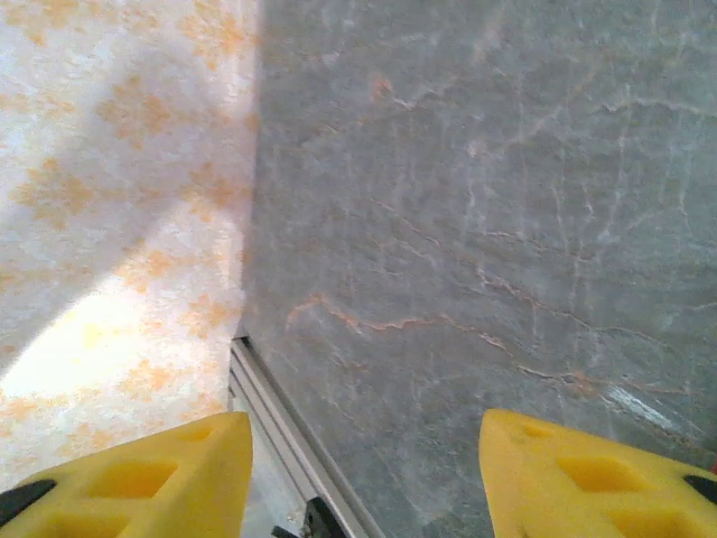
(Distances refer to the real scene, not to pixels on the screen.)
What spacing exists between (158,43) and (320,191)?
0.191m

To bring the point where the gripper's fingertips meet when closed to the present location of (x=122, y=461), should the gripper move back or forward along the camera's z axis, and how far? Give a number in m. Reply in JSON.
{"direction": "back", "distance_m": 0.023}

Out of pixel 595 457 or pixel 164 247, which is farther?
pixel 164 247

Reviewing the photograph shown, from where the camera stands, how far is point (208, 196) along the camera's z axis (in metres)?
0.429

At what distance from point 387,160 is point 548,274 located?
114 mm

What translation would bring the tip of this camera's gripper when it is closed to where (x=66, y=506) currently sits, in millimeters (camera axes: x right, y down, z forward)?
(-41, -3, -34)

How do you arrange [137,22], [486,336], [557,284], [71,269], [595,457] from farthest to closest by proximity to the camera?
[71,269]
[137,22]
[486,336]
[557,284]
[595,457]

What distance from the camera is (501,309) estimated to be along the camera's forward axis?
19.3 centimetres

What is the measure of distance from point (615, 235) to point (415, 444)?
0.542ft

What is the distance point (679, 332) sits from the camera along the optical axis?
0.137 m

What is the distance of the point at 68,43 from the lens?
1.057 ft

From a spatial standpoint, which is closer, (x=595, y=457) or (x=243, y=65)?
(x=595, y=457)

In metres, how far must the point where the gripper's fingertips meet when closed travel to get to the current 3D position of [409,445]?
0.182

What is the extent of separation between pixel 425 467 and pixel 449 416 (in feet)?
0.144

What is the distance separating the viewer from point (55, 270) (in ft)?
1.260

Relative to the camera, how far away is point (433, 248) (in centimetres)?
22.4

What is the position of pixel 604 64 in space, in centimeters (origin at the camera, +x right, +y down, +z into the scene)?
(8.1, -6.8, 14.6)

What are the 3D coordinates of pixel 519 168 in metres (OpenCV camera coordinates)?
(0.064, -0.039, 0.178)

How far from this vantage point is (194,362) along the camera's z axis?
507mm

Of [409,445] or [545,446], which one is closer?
[545,446]

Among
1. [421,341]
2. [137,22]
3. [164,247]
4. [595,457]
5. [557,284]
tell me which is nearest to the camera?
[595,457]

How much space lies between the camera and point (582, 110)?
154 millimetres

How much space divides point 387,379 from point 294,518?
0.794 ft

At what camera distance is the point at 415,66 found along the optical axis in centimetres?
22.1

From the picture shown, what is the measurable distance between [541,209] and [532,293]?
3.4cm

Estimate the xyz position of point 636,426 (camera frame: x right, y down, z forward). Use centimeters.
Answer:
(9.5, 5.6, 15.0)

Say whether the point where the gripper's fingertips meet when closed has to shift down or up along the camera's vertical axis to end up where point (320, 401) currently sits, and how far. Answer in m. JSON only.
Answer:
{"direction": "down", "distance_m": 0.074}
